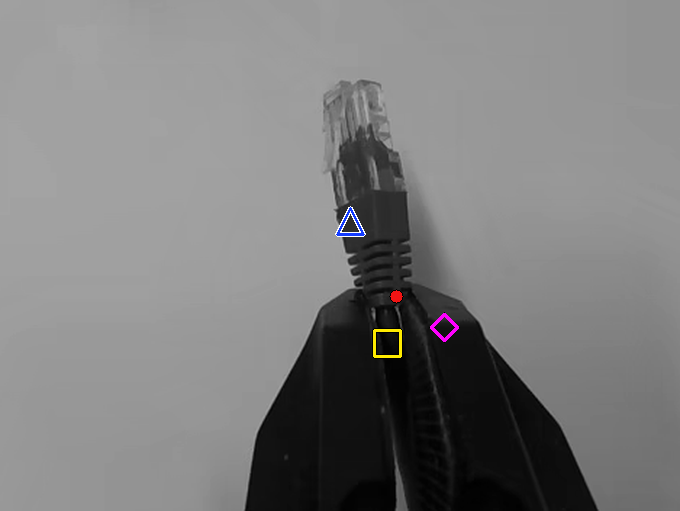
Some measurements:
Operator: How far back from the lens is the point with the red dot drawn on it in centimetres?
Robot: 8.9
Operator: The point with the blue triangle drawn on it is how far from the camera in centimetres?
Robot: 9.6
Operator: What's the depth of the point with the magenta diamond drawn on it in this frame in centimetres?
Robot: 7.5
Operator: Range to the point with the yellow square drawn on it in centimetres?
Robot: 8.8
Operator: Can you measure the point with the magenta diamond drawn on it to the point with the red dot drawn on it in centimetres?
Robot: 1.6
